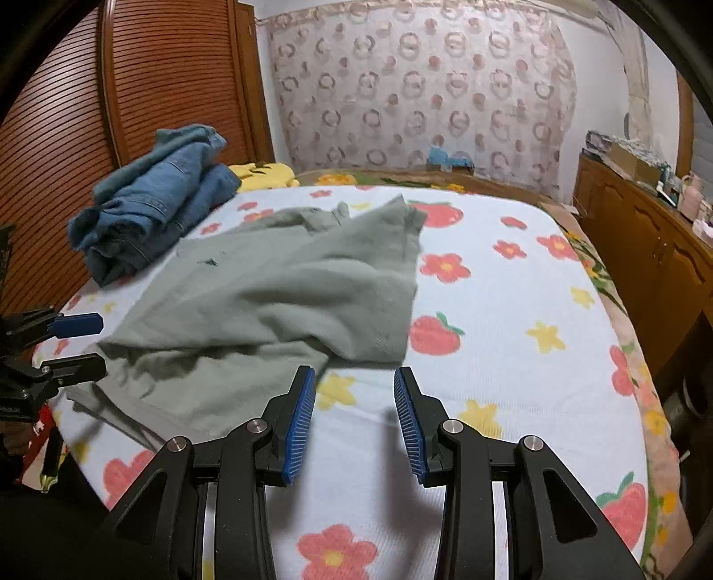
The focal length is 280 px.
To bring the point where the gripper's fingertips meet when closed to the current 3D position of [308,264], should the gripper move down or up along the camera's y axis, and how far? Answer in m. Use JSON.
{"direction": "up", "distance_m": 0.061}

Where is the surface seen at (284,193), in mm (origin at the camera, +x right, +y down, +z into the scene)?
(-108, -165, 385)

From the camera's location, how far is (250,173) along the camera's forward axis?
39.49 inches

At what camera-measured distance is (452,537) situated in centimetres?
4.2

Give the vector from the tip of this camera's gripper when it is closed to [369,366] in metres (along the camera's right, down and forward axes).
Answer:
(0.006, -0.003, 0.020)

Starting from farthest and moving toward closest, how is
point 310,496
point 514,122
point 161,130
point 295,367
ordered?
point 514,122, point 161,130, point 295,367, point 310,496

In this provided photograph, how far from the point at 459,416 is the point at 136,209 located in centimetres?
35.0

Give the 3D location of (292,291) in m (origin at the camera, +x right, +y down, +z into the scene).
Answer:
(-0.037, -0.008, 0.157)

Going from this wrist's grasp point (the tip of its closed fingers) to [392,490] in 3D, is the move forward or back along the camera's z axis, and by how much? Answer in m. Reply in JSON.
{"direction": "back", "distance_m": 0.029}

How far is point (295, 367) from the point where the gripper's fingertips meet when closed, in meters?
0.04

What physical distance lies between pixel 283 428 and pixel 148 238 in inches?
12.06

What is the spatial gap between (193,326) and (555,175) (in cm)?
211.1

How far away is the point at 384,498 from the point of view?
97 millimetres

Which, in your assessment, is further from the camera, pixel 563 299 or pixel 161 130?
pixel 161 130

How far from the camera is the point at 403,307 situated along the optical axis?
6.30 inches

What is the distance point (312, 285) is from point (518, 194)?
4.125ft

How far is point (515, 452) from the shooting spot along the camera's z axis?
68mm

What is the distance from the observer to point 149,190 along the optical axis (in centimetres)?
23.8

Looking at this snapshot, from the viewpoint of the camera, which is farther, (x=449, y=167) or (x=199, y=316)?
(x=449, y=167)

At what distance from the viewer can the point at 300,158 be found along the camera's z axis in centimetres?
201.5

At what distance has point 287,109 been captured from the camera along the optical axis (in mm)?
1738

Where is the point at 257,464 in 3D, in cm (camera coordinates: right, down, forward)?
(-2.8, 4.4, 6.5)

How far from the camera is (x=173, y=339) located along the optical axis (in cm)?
14.0

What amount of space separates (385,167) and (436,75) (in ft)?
2.63

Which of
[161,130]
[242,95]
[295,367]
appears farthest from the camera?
[242,95]

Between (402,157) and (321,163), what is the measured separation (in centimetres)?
63.9
